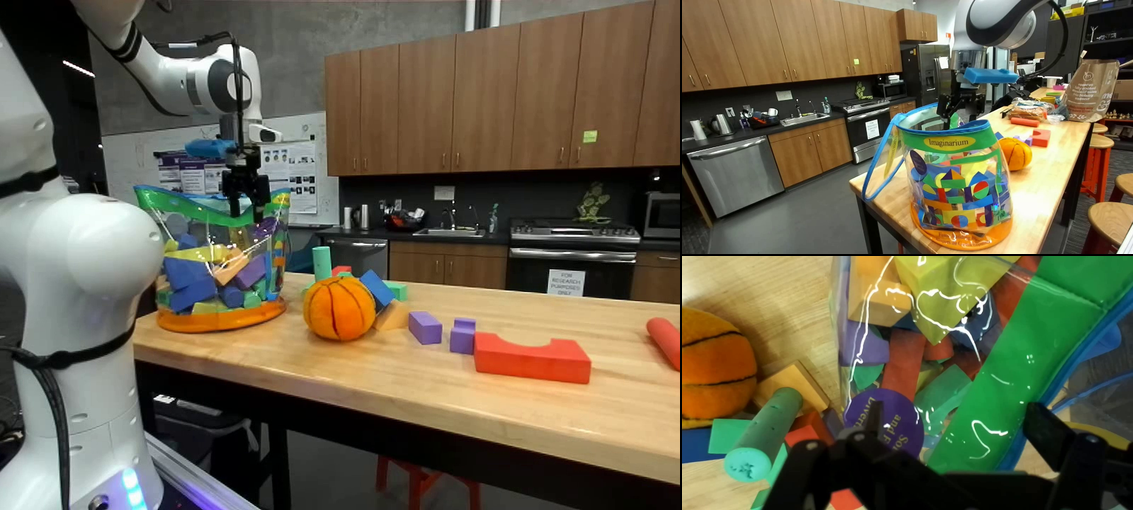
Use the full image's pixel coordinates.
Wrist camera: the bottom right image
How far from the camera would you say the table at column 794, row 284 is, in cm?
30.7

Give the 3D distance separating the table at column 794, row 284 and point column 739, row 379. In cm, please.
12.5

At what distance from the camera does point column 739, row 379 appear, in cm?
28.2

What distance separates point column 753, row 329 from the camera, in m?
0.322

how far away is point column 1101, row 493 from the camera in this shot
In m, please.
0.077

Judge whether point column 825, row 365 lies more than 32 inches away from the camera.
no

